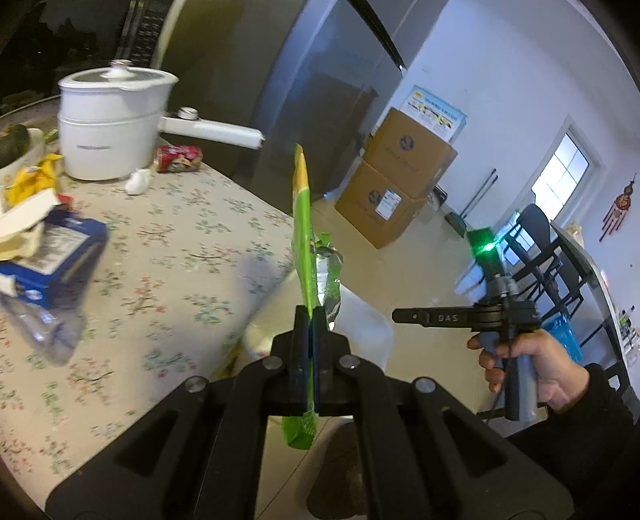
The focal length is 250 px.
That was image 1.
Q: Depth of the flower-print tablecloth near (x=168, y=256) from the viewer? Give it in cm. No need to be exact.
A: 28 centimeters
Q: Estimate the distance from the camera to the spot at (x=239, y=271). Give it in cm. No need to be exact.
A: 31 centimeters
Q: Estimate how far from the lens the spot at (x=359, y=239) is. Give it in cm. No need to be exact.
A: 116 centimeters
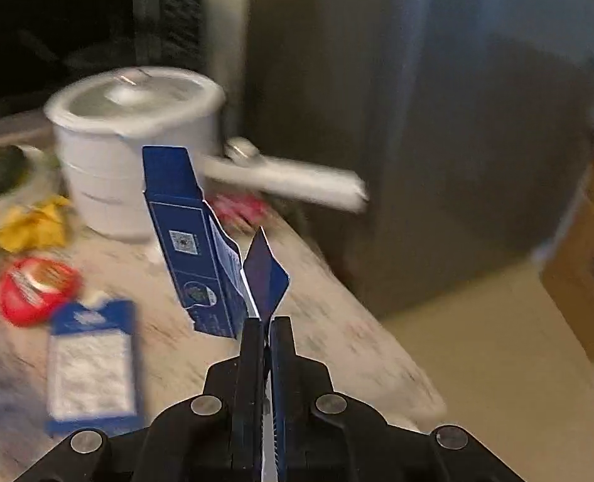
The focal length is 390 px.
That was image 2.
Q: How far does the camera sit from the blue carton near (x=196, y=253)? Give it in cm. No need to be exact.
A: 20 centimeters
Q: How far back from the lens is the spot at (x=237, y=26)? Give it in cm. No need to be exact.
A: 87 centimeters
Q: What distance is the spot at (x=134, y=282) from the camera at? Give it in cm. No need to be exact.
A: 44 centimeters
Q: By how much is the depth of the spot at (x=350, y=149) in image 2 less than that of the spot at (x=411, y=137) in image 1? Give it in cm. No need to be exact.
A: 33 centimeters
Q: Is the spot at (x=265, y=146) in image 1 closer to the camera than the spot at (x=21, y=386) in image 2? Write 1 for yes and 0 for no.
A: 0
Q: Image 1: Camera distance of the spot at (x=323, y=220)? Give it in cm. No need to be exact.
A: 113 centimeters
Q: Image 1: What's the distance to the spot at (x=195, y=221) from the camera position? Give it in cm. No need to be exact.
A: 34 centimeters
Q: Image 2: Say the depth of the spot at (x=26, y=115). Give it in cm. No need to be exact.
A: 51 centimeters
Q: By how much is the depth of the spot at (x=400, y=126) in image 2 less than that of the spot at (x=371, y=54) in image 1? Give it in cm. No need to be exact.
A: 10 centimeters
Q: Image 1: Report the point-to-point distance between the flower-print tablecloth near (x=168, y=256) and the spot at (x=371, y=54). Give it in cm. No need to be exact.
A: 80 centimeters
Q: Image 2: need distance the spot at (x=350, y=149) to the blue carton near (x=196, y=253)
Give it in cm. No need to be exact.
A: 43 centimeters
